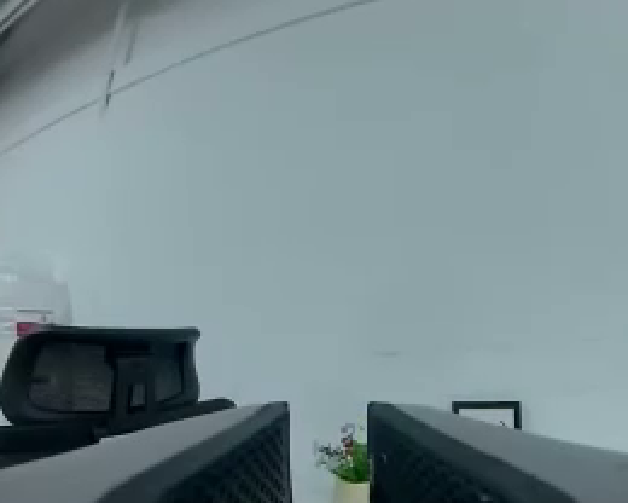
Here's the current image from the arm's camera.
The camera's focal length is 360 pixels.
Query: Quick one: depth of the spot at pixel (375, 361) in mm? No need to be exact. Number only.
Result: 881
Query: Tell me the distance from the camera to the spot at pixel (551, 339). Answer in mm. No need to be exact. Number only.
Result: 724
Query: Looking at this photo, what's the depth of the spot at pixel (619, 139) in mm? No need to be exact. Number only.
Result: 711
Query: I'm checking: the spot at pixel (199, 27) further than 2000 mm from the camera? Write 1 for yes and 0 for no.
Result: 0
Query: Estimate the distance that separates the spot at pixel (551, 339) and the spot at pixel (626, 100). Answer in mm. No need to be exact. Number only.
Result: 650
Query: distance from camera to the spot at pixel (158, 15) in mm? No need to be exact. Number only.
Result: 1561
Query: Based on this photo, what's the distance between the spot at pixel (375, 361) and the spot at pixel (199, 27) in mm? No need to be exact. Number only.
Result: 1501
